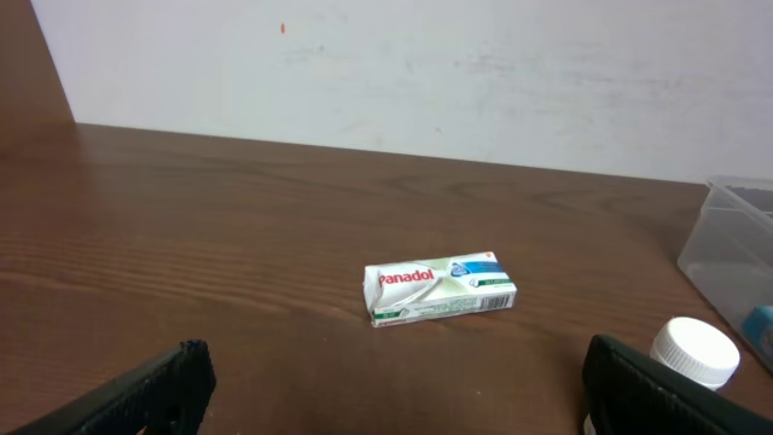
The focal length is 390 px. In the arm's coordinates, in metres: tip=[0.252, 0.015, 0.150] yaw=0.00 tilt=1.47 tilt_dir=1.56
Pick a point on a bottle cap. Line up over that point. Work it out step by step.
Bottle cap: at (693, 348)
Where the gripper would land: below the picture
Gap right in the picture ≈ 0.144 m
Gap up in the picture ≈ 0.055 m
Picture right, in the arm's axes = (cos(yaw), sin(yaw)) = (cos(0.00), sin(0.00)) = (1.000, 0.000)
Picture up, in the arm's axes = (-sin(yaw), cos(yaw)) = (0.000, 1.000)
Move = gap right × picture right + gap up × picture up = 0.144 × (1.000, 0.000) + 0.055 × (0.000, 1.000) = (0.144, 0.055) m
Goal = tip + move = (0.252, 0.015) + (0.144, 0.055) = (0.396, 0.070) m
Distance to move = √(0.144² + 0.055²) = 0.154 m
Lined up already (within 0.02 m)? 0.154 ≥ 0.02, so no
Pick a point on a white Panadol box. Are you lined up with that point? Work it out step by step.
White Panadol box: at (425, 289)
Where the gripper would land: below the picture
Gap right in the picture ≈ 0.042 m
Gap up in the picture ≈ 0.176 m
Picture right, in the arm's axes = (cos(yaw), sin(yaw)) = (cos(0.00), sin(0.00)) = (1.000, 0.000)
Picture up, in the arm's axes = (-sin(yaw), cos(yaw)) = (0.000, 1.000)
Move = gap right × picture right + gap up × picture up = 0.042 × (1.000, 0.000) + 0.176 × (0.000, 1.000) = (0.042, 0.176) m
Goal = tip + move = (0.252, 0.015) + (0.042, 0.176) = (0.294, 0.191) m
Distance to move = √(0.042² + 0.176²) = 0.181 m
Lined up (within 0.02 m)? 0.181 ≥ 0.02, so no
